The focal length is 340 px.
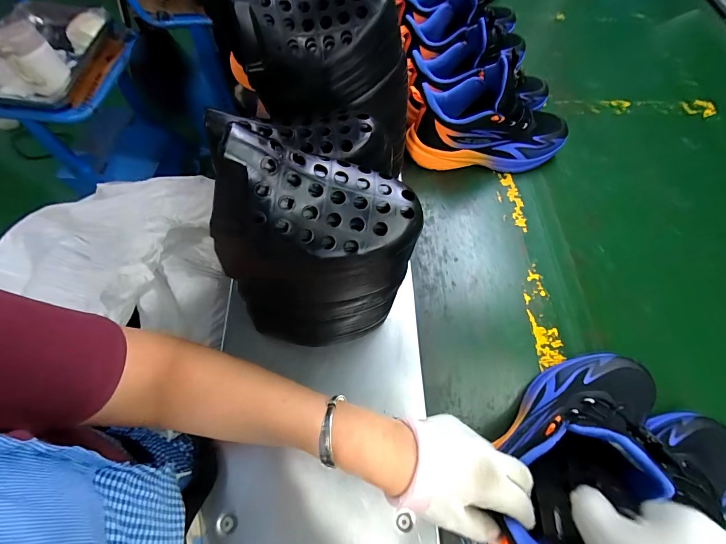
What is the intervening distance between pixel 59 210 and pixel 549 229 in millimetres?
1031

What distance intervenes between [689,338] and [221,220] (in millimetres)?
592

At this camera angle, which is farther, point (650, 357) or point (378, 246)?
point (650, 357)

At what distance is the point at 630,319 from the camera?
46.9cm

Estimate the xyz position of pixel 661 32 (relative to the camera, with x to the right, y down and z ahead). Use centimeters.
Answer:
(67.6, -54.3, 78.0)

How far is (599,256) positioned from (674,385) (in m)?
0.187

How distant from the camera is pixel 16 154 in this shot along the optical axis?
153.9 centimetres

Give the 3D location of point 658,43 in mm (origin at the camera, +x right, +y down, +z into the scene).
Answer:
(651, -505, 761)

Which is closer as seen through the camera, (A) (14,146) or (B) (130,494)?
(B) (130,494)

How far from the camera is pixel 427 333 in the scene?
0.456m

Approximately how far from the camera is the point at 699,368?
0.447 meters

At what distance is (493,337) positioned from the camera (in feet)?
1.487

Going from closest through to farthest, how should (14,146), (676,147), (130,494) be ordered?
(130,494) < (676,147) < (14,146)

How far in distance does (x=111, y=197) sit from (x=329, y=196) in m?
0.800

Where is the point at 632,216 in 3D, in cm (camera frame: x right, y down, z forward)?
(42.6, -8.7, 54.4)

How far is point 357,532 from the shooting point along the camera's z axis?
34.5cm

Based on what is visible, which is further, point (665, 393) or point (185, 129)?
point (185, 129)

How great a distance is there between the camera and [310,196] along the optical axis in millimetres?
241

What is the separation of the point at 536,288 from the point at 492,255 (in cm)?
7.4

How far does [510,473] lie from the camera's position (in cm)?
27.3

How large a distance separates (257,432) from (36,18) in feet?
4.539

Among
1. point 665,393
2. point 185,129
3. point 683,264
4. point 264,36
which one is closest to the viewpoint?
point 264,36

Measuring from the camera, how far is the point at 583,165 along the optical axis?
0.586 m
